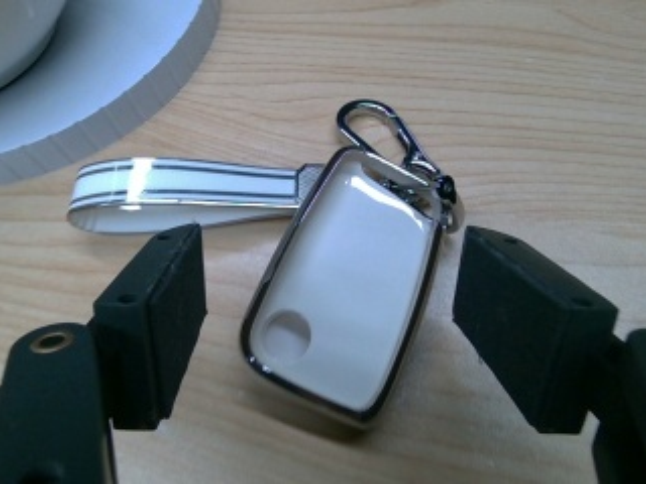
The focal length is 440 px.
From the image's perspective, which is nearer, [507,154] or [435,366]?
[435,366]

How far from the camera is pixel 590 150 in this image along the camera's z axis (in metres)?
0.145

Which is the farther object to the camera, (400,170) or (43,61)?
(43,61)

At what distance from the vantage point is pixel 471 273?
3.75 inches

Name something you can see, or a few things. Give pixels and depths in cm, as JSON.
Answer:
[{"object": "metal clip", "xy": [390, 138], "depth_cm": 15.3}, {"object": "white key case", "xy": [348, 289], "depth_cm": 11.2}]

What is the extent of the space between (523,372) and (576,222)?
7.4cm

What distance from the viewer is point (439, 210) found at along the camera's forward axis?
0.391 feet

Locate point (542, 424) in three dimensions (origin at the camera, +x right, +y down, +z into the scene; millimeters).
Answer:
(36, 30, 75)

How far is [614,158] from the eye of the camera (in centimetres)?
14.3

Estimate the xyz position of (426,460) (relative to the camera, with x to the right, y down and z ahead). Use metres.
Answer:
(0.025, 0.053, 0.109)

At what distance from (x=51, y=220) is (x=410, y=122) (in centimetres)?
13.1

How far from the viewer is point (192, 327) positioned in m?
0.090

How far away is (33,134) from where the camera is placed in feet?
0.484

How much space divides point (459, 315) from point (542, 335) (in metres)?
0.044

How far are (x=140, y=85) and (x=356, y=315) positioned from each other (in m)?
0.116

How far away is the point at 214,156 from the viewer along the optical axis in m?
0.155

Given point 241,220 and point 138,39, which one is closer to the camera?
point 241,220

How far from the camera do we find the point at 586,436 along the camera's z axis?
4.26 inches
